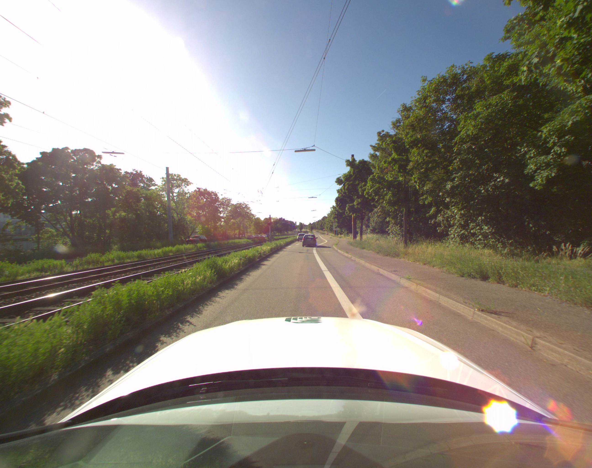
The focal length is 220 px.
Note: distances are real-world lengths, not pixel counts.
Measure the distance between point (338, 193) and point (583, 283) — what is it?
2198cm

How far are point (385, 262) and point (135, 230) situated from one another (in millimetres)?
40026

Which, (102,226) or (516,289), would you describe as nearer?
(516,289)

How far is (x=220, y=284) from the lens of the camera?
260 inches

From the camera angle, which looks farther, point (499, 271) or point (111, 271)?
point (111, 271)

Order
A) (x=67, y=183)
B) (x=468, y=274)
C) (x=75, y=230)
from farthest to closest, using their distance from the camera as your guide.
(x=75, y=230) > (x=67, y=183) > (x=468, y=274)

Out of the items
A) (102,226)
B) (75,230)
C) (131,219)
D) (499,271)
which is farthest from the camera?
(131,219)

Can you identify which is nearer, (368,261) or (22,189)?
(368,261)

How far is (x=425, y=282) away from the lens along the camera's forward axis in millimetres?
6196

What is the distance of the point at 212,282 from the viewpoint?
654 centimetres

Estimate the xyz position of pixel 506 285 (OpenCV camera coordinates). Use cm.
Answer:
(514, 130, 551)

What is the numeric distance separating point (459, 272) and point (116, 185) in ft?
111

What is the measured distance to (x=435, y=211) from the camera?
665 inches

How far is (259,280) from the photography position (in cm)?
738

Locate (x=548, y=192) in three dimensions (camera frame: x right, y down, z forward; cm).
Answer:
(1056, -171, 943)

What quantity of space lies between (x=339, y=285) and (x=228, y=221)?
62.3m

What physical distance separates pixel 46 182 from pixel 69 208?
163 inches

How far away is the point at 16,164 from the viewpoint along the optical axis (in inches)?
458

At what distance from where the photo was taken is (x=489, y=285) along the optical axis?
5623mm

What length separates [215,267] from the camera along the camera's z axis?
7299 mm

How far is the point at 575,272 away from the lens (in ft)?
16.1

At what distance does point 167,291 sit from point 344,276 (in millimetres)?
5531

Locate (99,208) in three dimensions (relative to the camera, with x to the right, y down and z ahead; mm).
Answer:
(-20746, -2419, 22918)
